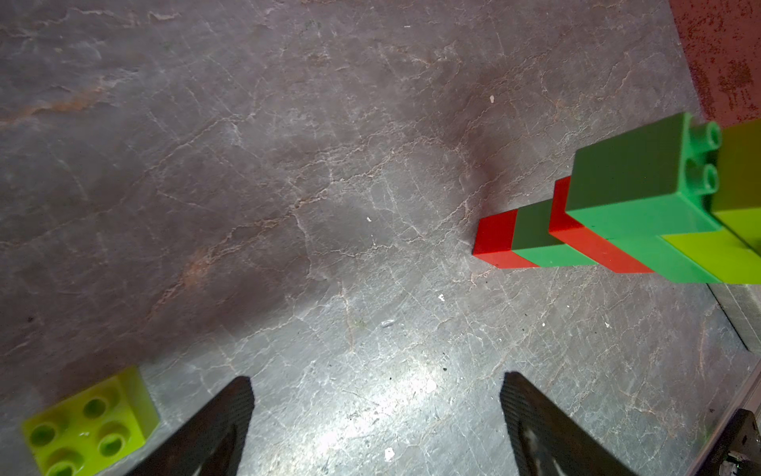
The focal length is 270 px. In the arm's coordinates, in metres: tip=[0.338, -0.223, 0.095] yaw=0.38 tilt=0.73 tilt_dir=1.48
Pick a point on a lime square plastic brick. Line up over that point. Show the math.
Lime square plastic brick: pixel (101, 423)
Going straight down, the gripper lands at: (329, 342)
Error right in the picture ≈ -0.100 m
Error up in the picture ≈ -0.019 m
Picture right, in the arm's axes = (cos(yaw), sin(yaw)) = (cos(0.38), sin(0.38)) = (0.929, 0.371)
Picture up, in the arm's axes = (-sin(yaw), cos(yaw)) = (-0.371, 0.929)
Move = error right × picture right + error up × picture up = -0.100 × (0.929, 0.371) + (-0.019) × (-0.371, 0.929) = (-0.086, -0.055) m
New position = tip + move = (0.338, -0.223) + (-0.086, -0.055) = (0.252, -0.278) m
Length of the move = √((-0.086)² + (-0.055)²) = 0.102 m
Already lined up (within 0.02 m)? 0.102 ≥ 0.02, so no
